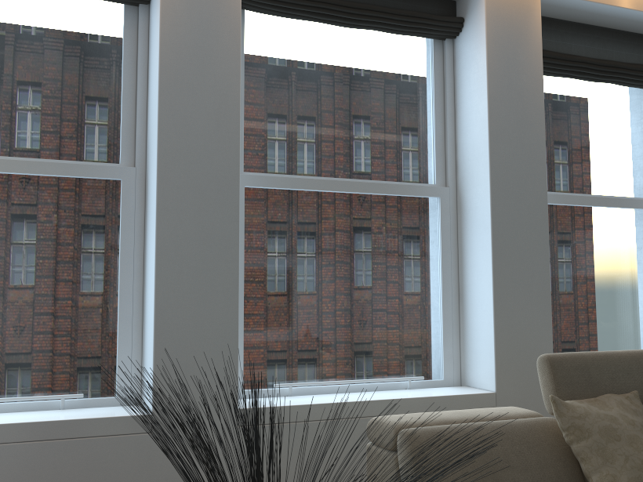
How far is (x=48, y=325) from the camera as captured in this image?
3266mm

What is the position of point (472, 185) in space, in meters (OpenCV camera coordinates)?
(0.88, -0.32, 4.05)

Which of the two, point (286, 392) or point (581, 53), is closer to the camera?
point (286, 392)

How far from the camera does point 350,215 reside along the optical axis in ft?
12.9

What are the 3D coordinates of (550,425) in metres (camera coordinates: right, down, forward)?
(0.95, 0.76, 2.92)

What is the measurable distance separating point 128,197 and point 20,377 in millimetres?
983

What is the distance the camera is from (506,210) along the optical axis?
12.9 ft

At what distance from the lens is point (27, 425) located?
290 centimetres

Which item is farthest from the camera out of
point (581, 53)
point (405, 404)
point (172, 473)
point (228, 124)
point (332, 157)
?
point (581, 53)

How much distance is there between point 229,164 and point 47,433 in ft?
4.69

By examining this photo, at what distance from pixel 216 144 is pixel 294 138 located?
673 mm

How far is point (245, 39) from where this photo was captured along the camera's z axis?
12.4 ft

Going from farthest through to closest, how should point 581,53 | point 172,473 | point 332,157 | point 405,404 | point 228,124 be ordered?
point 581,53 → point 332,157 → point 405,404 → point 228,124 → point 172,473

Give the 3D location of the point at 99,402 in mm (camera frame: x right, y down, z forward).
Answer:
(-1066, 774, 3325)

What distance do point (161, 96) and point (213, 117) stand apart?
0.26 meters

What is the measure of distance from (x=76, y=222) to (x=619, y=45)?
3719mm

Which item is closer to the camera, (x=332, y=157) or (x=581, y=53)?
(x=332, y=157)

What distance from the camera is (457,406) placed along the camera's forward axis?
12.2 feet

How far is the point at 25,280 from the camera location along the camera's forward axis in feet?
10.6

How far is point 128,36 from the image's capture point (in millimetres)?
3536

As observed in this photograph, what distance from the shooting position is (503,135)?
396 cm

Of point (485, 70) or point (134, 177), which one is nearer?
point (134, 177)

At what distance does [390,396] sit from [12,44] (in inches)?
102
